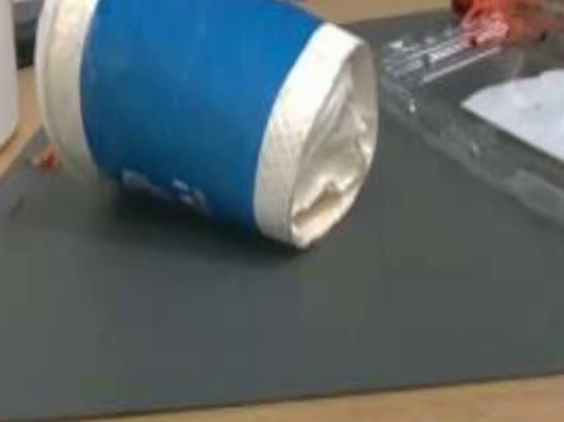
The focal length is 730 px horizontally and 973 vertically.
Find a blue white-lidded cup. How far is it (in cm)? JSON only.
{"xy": [195, 88], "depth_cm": 25.1}
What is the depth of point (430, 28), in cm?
49.0
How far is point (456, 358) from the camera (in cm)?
19.5
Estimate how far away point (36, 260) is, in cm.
28.5
